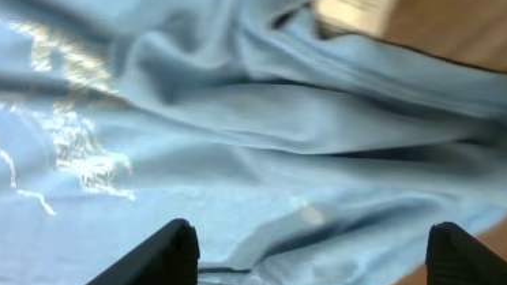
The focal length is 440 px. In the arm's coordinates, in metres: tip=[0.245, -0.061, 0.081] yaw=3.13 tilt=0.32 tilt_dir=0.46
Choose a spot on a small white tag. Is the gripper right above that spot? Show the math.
Small white tag: pixel (356, 3)
Where the gripper would land: (379, 53)
Error right in the image: about -0.010 m
Error up in the image: about 0.018 m
Image right, in the arm's axes = (cos(yaw), sin(yaw)) = (cos(3.13), sin(3.13)) = (-1.000, 0.012)
Image up, in the arm's axes = (-sin(yaw), cos(yaw)) = (-0.012, -1.000)
Move = error right * image right + error up * image up = -0.010 * (-1.000, 0.012) + 0.018 * (-0.012, -1.000) = (0.010, -0.018) m
Goal = tip + move = (0.245, -0.061) + (0.010, -0.018) = (0.255, -0.079) m
Distance to move = sqrt(0.010^2 + (-0.018)^2) = 0.021 m
Lined up (within 0.02 m)? 0.021 >= 0.02, so no
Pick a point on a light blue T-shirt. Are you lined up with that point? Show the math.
Light blue T-shirt: pixel (119, 92)
Where the gripper would land: (379, 53)
Error right in the image: about -0.124 m
Error up in the image: about -0.039 m
Image right, in the arm's axes = (cos(yaw), sin(yaw)) = (cos(3.13), sin(3.13)) = (-1.000, 0.012)
Image up, in the arm's axes = (-sin(yaw), cos(yaw)) = (-0.012, -1.000)
Move = error right * image right + error up * image up = -0.124 * (-1.000, 0.012) + (-0.039) * (-0.012, -1.000) = (0.124, 0.038) m
Goal = tip + move = (0.245, -0.061) + (0.124, 0.038) = (0.369, -0.023) m
Distance to move = sqrt(0.124^2 + 0.038^2) = 0.130 m
Lined up (within 0.02 m)? 0.130 >= 0.02, so no
